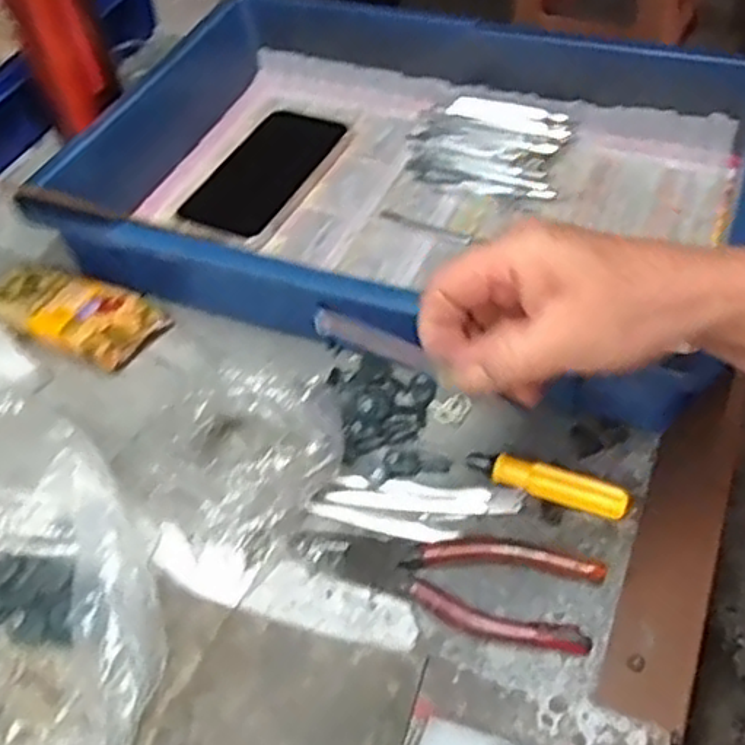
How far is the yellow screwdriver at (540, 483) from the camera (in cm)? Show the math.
Edge pixels: (467, 460), (632, 507)
Real size across the line of sight: about 9.1 cm
Size in the image = sqrt((632 - 467)^2 + (507 - 460)^2) = 172 px
Focal length: about 840 px
Distance = focal length * real size / size in the image = 840 * 9.1 / 172 = 44.4 cm
